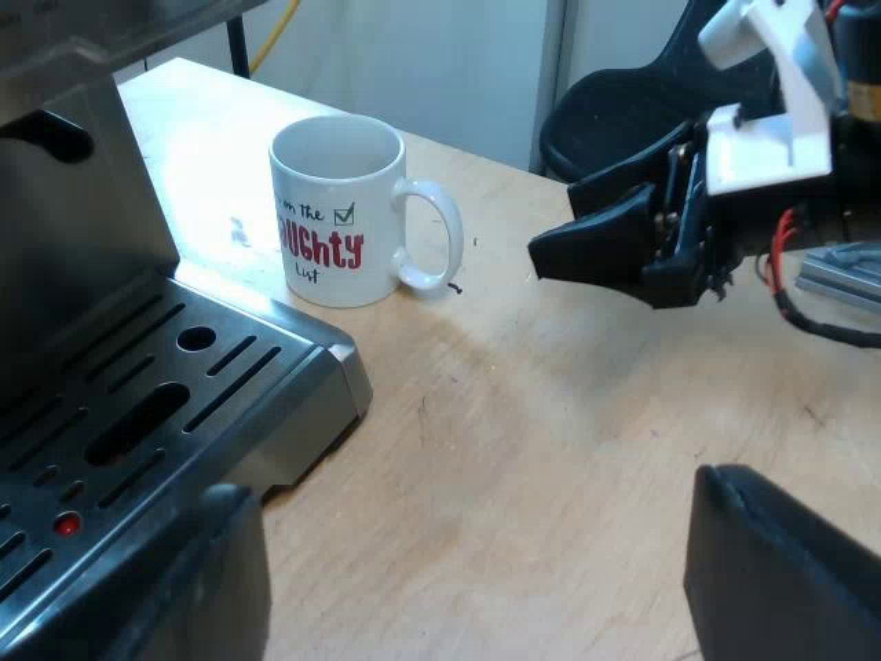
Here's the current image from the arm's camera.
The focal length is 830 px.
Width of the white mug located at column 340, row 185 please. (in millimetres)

I'd estimate 104 mm.

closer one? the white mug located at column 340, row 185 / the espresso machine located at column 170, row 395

The espresso machine is closer to the camera.

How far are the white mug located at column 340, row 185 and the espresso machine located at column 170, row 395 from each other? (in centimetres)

They're about 15.2 cm apart.

